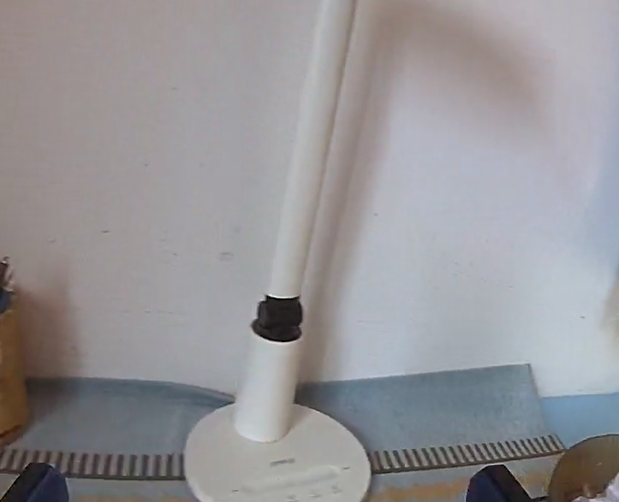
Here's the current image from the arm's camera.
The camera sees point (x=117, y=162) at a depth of 0.404 m.
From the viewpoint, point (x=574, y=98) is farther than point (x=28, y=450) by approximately 0.102 m.
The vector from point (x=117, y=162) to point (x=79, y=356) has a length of 0.188 m.
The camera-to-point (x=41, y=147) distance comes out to 0.383 m.
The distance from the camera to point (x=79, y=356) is 0.453 m.
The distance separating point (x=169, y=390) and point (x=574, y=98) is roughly 0.504 m.
